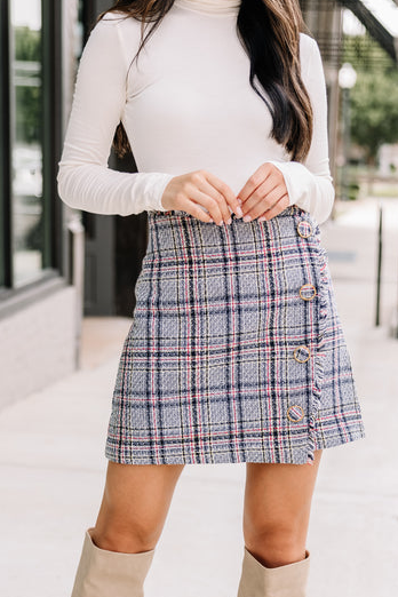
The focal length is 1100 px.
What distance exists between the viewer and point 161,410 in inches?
85.8

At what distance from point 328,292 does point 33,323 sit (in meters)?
4.60

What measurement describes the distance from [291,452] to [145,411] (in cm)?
30

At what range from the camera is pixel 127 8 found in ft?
7.27

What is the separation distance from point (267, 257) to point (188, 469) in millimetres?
3202

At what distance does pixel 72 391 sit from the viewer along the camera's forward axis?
6912 millimetres

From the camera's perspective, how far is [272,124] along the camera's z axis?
85.9 inches

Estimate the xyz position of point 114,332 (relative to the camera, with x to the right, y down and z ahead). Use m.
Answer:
(-0.71, 0.29, 9.34)

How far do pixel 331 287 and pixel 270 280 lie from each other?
208mm

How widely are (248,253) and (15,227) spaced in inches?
184

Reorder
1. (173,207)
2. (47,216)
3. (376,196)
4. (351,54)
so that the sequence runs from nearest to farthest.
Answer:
(173,207)
(47,216)
(351,54)
(376,196)

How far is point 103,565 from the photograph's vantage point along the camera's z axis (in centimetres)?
218

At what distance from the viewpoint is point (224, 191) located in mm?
1999

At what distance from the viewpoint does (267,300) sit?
2.17 metres

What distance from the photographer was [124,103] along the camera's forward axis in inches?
87.8

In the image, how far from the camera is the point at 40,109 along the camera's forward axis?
713 cm

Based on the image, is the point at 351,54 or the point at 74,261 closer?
the point at 74,261

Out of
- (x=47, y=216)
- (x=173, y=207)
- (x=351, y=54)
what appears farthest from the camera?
(x=351, y=54)

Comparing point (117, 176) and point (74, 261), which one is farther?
point (74, 261)

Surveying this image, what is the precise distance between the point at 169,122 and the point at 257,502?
78 centimetres

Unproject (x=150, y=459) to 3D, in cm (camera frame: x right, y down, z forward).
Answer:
(-10, 32, 216)

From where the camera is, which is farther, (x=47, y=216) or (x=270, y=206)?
(x=47, y=216)

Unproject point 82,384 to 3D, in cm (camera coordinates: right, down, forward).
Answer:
(-76, 56, 716)
